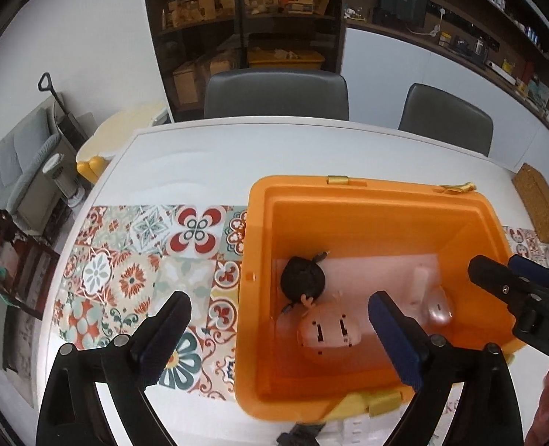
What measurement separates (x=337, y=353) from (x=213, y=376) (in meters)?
0.153

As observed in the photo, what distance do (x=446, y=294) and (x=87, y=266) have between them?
58.8 centimetres

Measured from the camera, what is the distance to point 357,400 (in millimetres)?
93

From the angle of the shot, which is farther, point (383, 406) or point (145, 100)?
point (145, 100)

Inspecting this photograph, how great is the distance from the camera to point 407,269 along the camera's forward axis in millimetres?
286

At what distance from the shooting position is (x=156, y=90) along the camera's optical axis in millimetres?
1186

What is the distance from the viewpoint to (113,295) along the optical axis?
0.927 feet

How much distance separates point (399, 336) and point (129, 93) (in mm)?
1816

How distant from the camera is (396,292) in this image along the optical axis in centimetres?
27.0

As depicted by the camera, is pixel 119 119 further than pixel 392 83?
Yes

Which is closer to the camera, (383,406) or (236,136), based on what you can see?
(383,406)

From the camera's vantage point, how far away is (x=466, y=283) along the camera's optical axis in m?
0.213

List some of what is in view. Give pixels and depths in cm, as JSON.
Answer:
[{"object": "patterned tile runner", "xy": [135, 275], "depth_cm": 30.3}, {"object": "orange bin", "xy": [356, 208], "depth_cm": 21.2}]

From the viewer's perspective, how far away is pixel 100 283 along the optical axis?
29.3 cm

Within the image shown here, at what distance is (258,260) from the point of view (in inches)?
6.27

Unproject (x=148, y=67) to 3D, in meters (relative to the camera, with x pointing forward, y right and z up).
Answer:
(1.034, -0.812, 1.006)

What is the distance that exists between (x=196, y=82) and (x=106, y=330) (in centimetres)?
117.1

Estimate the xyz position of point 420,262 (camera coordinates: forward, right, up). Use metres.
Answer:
(0.289, 0.222, -0.059)
